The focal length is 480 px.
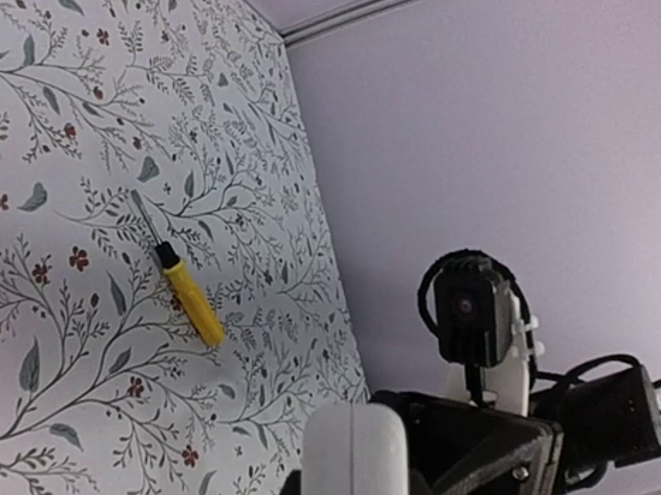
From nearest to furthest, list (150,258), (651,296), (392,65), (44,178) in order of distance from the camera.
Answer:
(44,178) → (150,258) → (651,296) → (392,65)

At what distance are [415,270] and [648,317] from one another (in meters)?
0.420

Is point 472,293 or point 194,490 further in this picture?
point 194,490

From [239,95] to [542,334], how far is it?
0.603 meters

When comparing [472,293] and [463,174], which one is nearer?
[472,293]

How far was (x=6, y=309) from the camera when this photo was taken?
22.7cm

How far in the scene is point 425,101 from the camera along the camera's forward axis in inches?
32.49

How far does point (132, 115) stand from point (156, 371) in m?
0.212

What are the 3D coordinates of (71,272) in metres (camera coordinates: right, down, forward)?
(-0.167, 0.016, 0.281)

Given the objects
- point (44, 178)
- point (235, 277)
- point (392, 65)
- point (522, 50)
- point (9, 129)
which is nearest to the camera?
point (9, 129)

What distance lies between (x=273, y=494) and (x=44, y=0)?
0.474 m

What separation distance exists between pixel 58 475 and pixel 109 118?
26.4cm

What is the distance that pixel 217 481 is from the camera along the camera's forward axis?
355 mm

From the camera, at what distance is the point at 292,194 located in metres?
0.693

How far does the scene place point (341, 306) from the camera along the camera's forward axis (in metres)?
0.766

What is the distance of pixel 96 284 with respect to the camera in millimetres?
301

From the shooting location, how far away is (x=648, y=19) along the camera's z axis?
2.282 feet

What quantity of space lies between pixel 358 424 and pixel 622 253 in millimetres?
803

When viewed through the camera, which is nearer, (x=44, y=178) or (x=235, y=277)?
(x=44, y=178)

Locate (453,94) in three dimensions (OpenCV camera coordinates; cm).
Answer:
(21.7, -27.3, 81.0)

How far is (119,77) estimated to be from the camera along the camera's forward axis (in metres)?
0.372

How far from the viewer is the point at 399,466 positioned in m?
0.066

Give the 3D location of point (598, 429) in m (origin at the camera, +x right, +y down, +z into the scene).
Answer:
(0.157, 0.108, 0.242)
